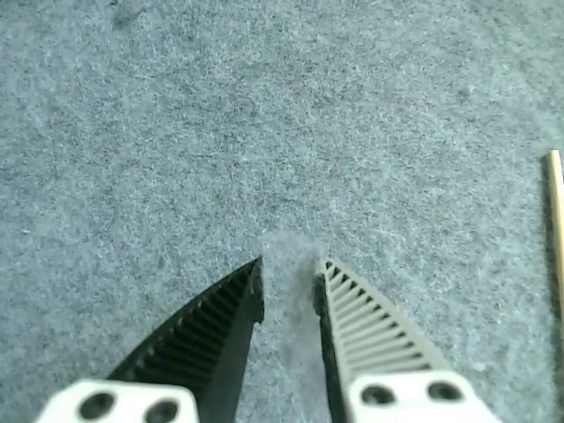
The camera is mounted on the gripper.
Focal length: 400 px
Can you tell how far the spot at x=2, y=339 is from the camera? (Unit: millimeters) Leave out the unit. 176
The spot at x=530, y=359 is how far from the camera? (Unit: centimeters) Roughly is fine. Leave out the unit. 17
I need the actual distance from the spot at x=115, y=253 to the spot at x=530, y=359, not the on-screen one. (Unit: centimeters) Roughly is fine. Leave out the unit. 19
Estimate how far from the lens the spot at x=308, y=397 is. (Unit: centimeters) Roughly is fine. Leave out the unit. 17
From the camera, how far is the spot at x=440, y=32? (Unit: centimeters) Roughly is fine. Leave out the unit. 20
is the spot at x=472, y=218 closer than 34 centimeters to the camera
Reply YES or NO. YES
